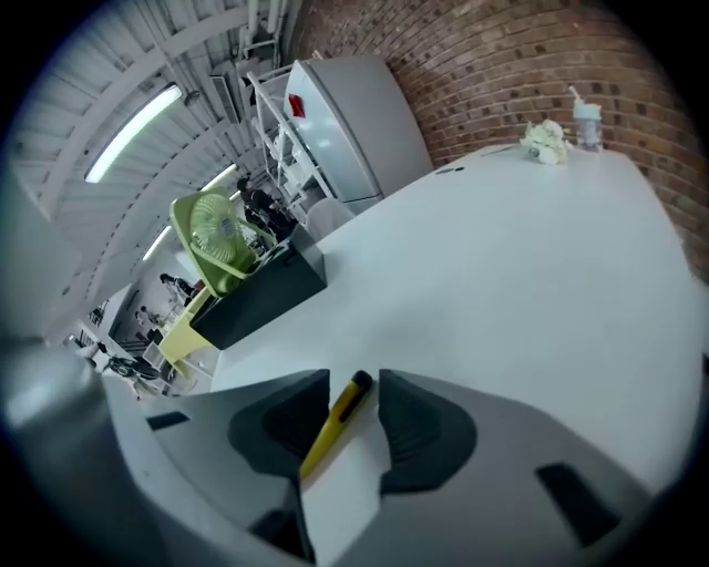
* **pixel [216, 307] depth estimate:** 0.21m
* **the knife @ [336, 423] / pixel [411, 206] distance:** 0.37m
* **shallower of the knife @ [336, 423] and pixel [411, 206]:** the knife @ [336, 423]
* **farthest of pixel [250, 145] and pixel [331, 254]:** pixel [250, 145]
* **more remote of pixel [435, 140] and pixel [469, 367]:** pixel [435, 140]
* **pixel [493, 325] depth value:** 0.10m
